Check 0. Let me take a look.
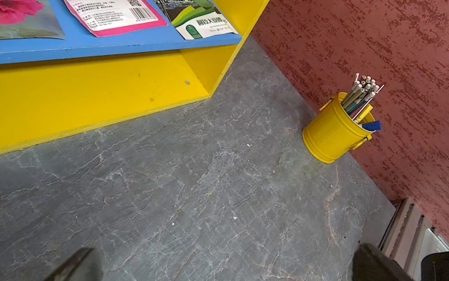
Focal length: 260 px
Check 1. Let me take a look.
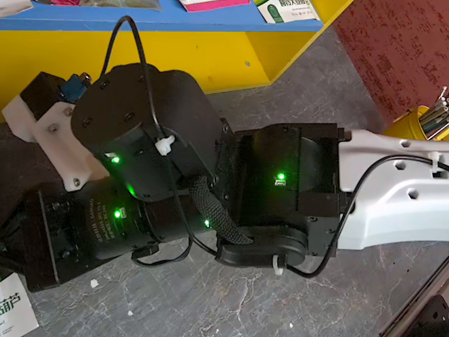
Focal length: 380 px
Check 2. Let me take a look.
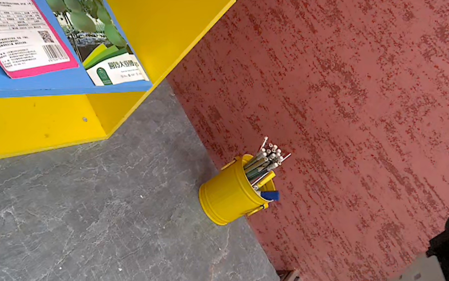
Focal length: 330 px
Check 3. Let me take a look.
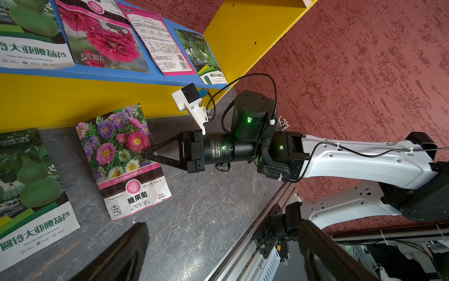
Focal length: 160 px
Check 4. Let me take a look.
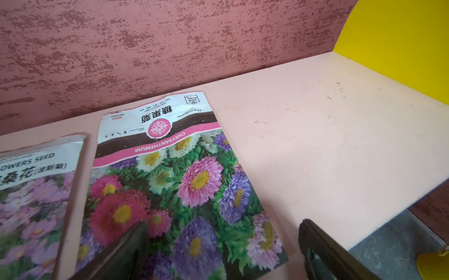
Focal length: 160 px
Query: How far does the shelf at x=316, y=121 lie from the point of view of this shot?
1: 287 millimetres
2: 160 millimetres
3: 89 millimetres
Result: 2
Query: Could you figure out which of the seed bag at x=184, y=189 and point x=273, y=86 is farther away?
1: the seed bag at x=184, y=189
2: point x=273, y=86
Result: 2
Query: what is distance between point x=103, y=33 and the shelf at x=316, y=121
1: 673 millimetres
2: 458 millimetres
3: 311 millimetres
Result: 3
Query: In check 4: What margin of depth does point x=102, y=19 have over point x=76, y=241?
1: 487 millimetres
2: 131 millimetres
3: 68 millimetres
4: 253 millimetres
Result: 2
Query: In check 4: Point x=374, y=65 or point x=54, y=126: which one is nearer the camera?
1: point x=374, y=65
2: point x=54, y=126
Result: 2
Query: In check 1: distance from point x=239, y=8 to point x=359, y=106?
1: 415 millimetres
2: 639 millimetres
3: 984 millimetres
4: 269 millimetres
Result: 1
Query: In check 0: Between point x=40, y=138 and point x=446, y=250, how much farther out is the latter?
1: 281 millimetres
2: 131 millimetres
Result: 1
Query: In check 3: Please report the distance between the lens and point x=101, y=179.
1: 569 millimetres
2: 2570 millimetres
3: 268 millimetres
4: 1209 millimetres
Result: 3
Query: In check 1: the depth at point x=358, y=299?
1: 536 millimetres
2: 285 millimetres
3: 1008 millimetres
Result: 1
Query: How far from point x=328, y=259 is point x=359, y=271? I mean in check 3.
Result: 11 millimetres.
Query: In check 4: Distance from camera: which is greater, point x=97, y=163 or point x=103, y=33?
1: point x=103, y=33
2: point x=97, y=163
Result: 1
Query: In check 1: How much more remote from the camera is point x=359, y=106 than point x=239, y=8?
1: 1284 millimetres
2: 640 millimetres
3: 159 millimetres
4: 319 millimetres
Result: 4
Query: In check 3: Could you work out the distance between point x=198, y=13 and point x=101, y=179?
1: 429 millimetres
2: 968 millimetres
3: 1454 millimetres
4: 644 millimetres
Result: 4
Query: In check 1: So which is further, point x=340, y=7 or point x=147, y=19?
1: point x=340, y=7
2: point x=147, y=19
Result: 1
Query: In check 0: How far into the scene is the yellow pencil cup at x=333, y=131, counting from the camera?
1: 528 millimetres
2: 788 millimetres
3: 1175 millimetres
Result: 1
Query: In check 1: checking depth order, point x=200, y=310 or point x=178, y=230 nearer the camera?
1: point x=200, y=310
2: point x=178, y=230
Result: 2
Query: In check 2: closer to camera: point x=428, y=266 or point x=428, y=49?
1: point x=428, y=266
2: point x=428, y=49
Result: 1
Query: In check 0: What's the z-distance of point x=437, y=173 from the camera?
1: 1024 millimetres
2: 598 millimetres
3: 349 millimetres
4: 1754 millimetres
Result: 2
